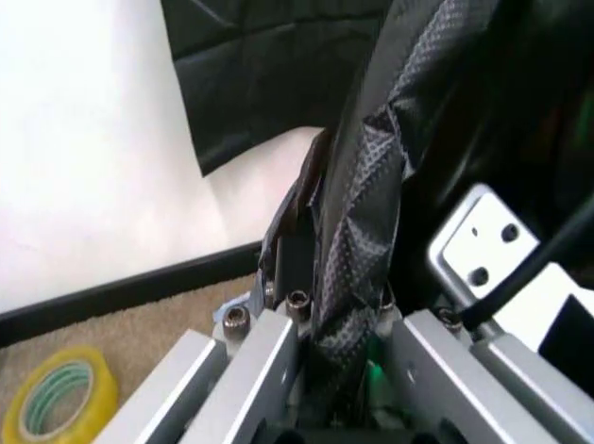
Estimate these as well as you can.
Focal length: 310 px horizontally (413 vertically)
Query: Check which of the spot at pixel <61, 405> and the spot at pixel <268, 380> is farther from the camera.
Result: spot at pixel <61, 405>
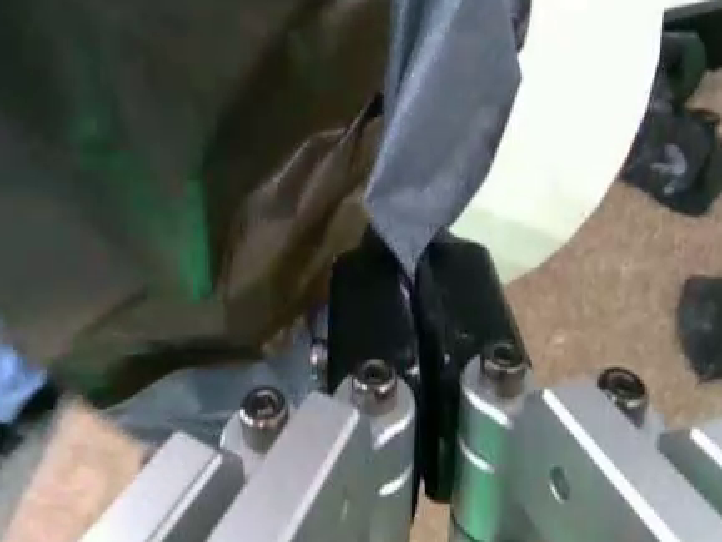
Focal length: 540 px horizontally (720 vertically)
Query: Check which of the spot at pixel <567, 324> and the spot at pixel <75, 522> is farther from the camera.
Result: spot at pixel <75, 522>
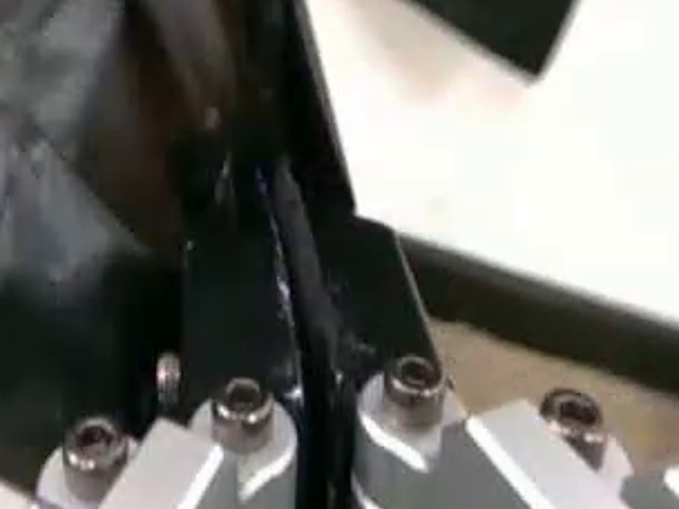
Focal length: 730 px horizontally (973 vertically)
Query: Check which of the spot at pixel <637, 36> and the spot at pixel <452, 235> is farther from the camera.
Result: spot at pixel <452, 235>
